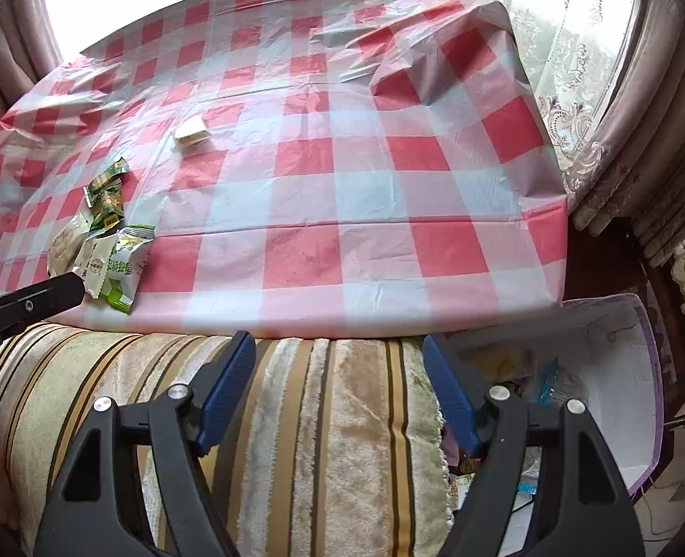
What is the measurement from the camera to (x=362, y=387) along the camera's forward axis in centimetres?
13.7

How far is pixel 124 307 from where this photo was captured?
0.176 m

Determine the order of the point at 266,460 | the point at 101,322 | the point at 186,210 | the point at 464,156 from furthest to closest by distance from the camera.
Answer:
1. the point at 464,156
2. the point at 186,210
3. the point at 101,322
4. the point at 266,460

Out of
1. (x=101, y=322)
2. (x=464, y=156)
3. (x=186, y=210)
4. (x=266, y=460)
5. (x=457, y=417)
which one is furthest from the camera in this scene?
(x=464, y=156)

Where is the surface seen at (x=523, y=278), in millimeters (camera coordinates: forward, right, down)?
(197, 145, 2)

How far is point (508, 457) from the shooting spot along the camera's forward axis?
50 millimetres

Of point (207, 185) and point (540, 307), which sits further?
point (207, 185)

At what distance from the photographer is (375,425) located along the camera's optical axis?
0.122m

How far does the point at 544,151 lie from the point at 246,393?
0.303 m

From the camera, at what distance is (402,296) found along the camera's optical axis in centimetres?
19.1

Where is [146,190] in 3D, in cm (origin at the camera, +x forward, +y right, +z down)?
(24.5, -21.1, -9.1)

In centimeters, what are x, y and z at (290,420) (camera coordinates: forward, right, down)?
(11.5, -2.3, 6.3)

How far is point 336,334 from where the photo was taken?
0.181 meters

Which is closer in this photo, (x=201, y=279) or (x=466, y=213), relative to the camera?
(x=201, y=279)

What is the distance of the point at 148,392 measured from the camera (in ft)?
0.362

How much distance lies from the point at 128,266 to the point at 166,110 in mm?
305

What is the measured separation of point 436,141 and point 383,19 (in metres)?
0.258

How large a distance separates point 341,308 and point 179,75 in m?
0.506

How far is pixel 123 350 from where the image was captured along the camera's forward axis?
0.133 metres

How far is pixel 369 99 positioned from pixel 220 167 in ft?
0.654

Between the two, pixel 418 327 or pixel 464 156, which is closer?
pixel 418 327

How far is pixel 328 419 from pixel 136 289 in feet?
0.611

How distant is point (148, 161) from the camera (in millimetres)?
269
